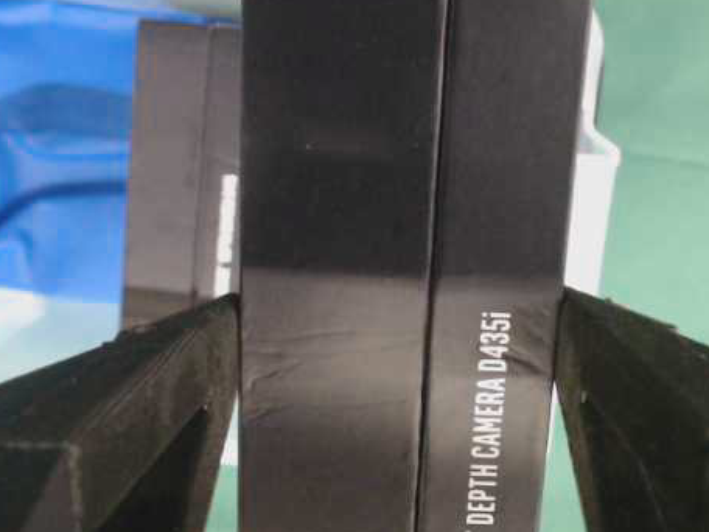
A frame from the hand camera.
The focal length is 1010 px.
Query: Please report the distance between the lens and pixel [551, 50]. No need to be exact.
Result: Approx. 133 mm
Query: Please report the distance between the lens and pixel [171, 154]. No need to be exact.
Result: Approx. 429 mm
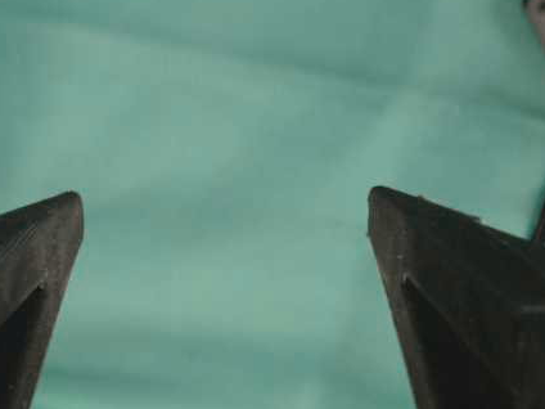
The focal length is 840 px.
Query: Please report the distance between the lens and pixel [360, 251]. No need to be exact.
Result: Approx. 458 mm
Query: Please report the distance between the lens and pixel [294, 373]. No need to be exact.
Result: Approx. 490 mm
